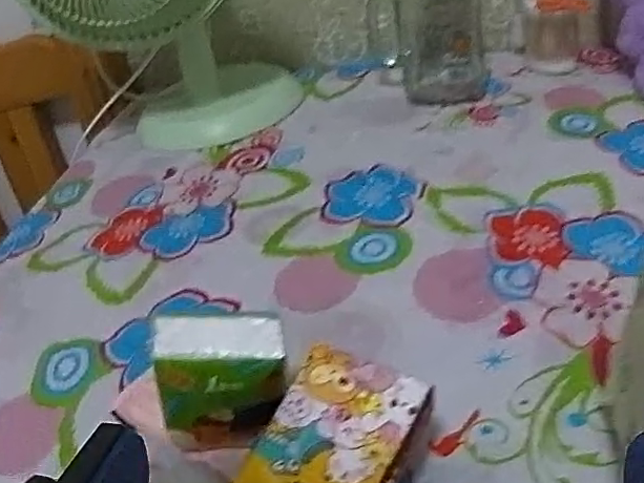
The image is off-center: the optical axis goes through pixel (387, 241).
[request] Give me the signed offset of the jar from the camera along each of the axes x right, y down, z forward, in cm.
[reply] [5.0, -19.2, 53.0]
